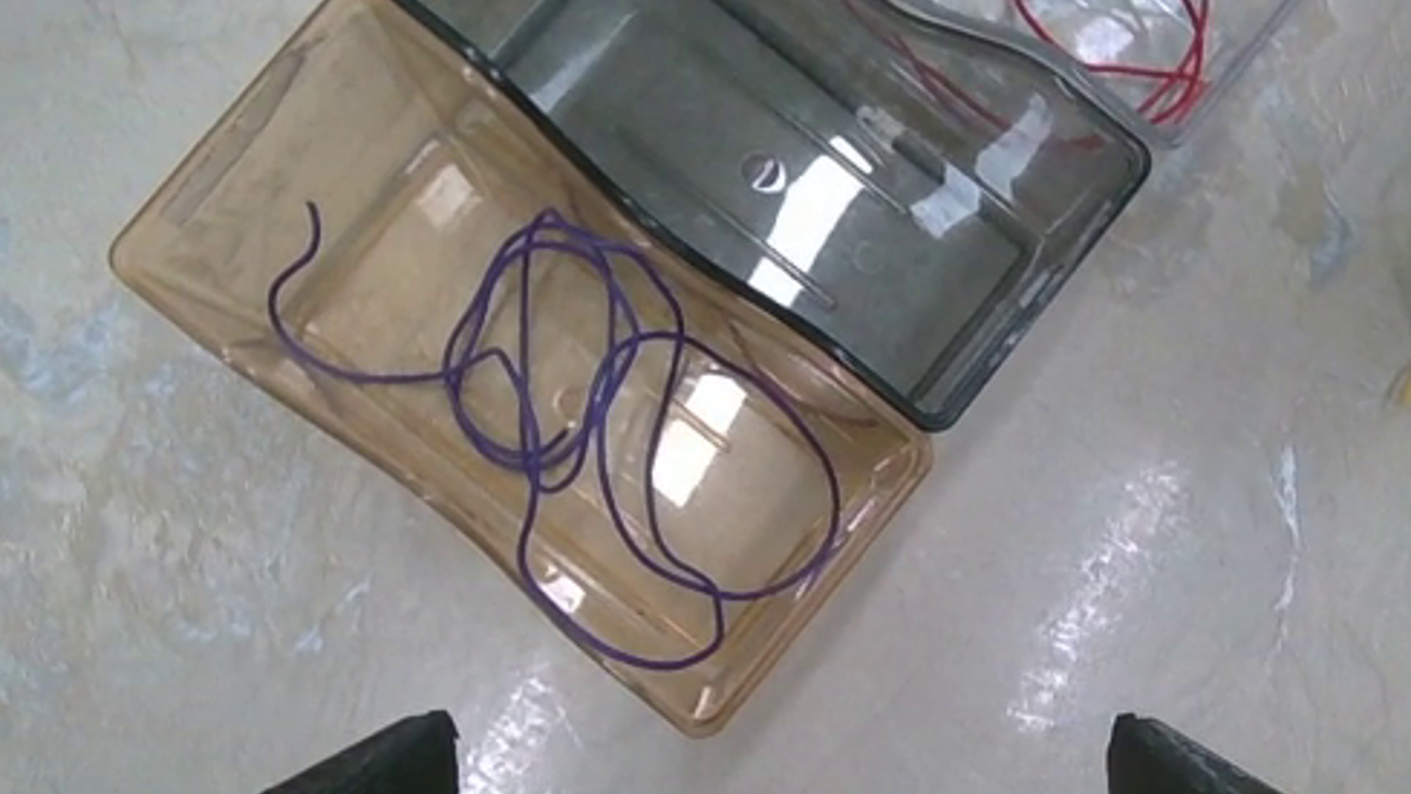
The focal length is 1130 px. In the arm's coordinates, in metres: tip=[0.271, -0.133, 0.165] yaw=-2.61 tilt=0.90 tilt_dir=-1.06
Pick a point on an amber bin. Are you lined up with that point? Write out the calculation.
Amber bin: at (370, 119)
Going straight down, the gripper lands at: (790, 680)
Gap right in the image ≈ -0.102 m
Gap up in the image ≈ 0.138 m
Image right, in the arm's axes = (cos(yaw), sin(yaw)) = (cos(-2.61), sin(-2.61)) = (-0.862, -0.507)
Image up, in the arm's axes = (-sin(yaw), cos(yaw)) = (0.507, -0.862)
Move = gap right × image right + gap up × image up = -0.102 × (-0.862, -0.507) + 0.138 × (0.507, -0.862) = (0.158, -0.067) m
Target = tip + move = (0.271, -0.133) + (0.158, -0.067) = (0.429, -0.200) m
Distance to move = √(0.158² + (-0.067)²) = 0.172 m
Lined up (within 0.02 m)? 0.172 ≥ 0.02, so no
